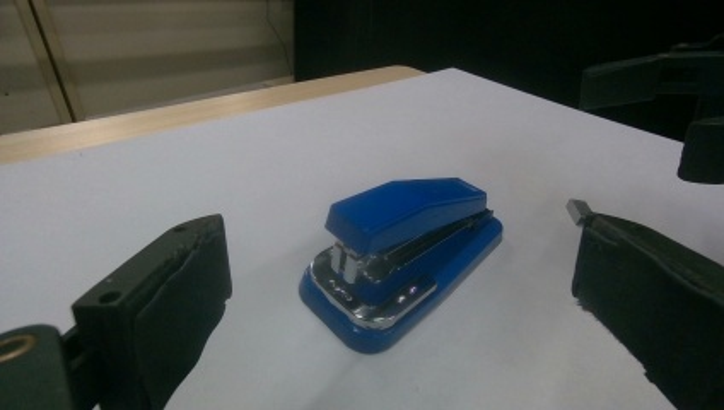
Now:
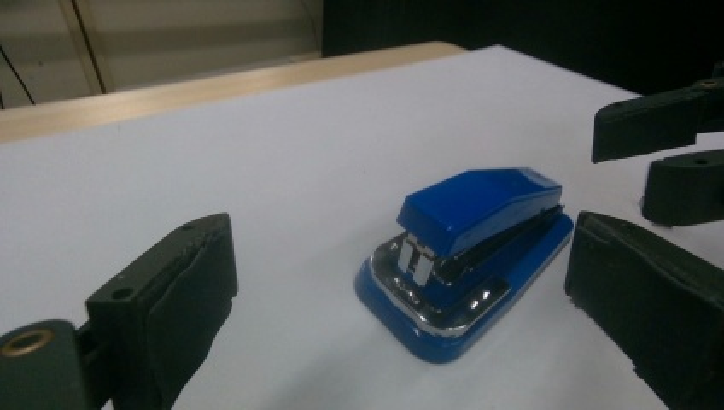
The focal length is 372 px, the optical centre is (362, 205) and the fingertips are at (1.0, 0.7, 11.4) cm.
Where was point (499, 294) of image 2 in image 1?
[425, 290]
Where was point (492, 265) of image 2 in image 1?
[420, 265]
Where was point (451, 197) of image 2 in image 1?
[372, 204]
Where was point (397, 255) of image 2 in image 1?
[330, 258]
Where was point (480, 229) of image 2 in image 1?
[398, 231]
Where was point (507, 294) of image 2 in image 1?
[435, 290]
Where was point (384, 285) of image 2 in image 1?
[322, 286]
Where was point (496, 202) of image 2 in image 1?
[413, 206]
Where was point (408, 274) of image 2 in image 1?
[340, 274]
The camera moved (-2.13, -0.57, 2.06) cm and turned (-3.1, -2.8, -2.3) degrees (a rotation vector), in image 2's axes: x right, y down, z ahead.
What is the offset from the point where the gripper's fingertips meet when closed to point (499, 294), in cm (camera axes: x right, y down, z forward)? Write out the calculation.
In image 1: (425, 290)
Lens distortion: small
Corrected for the turn = (425, 290) rotated by (3.1, 2.8, 2.3) degrees = (440, 273)
Disparity in x = 440 - 499 = -59 px
Pixels from centre = 440 - 362 = 78 px
Depth = (focal length · move right - pixels from centre · move ahead) / disparity = (372 · (-2.13) - 78 · 2.06) / (-59) = (-792.36 - 160.68) / (-59) = -953.04 / (-59) = 16.2 cm
Right of the camera = (x - centre x) · depth / focal length = (499 - 362) · 16.2 / 372 = 6.0 cm
Down from the camera = (y - centre y) · depth / focal length = (294 - 205) · 16.2 / 372 = 3.9 cm
Offset = (right, down, depth) - fingertips = (6.0, 3.9, 16.2) - (1.0, 0.7, 11.4) = (5.0, 3.2, 4.8) cm
If I closed now, would that point be between the fingertips? no
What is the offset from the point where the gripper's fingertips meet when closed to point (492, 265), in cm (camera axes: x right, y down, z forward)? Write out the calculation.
In image 1: (420, 265)
Lens distortion: small
Corrected for the turn = (420, 265) rotated by (3.1, 2.8, 2.3) degrees = (436, 248)
Disparity in x = 436 - 492 = -56 px
Pixels from centre = 436 - 362 = 74 px
Depth = (focal length · move right - pixels from centre · move ahead) / disparity = (372 · (-2.13) - 74 · 2.06) / (-56) = (-792.36 - 152.44) / (-56) = -944.8 / (-56) = 16.9 cm
Right of the camera = (x - centre x) · depth / focal length = (492 - 362) · 16.9 / 372 = 5.9 cm
Down from the camera = (y - centre y) · depth / focal length = (265 - 205) · 16.9 / 372 = 2.7 cm
Offset = (right, down, depth) - fingertips = (5.9, 2.7, 16.9) - (1.0, 0.7, 11.4) = (4.9, 2.0, 5.5) cm
If I closed now, would that point be between the fingertips? no
